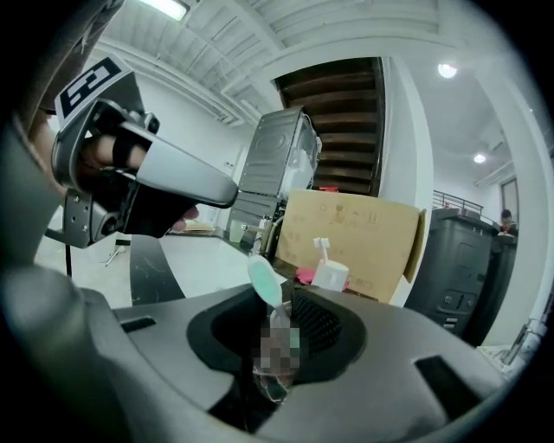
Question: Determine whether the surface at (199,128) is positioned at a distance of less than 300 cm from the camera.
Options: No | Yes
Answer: Yes

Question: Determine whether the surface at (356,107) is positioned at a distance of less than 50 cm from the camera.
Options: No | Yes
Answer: No

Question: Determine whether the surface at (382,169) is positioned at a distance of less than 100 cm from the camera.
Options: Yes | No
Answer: No

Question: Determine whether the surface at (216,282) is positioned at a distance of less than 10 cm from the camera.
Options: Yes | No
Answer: No

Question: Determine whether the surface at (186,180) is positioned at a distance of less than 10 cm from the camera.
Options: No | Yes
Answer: Yes

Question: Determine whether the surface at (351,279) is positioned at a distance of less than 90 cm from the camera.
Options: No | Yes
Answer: Yes

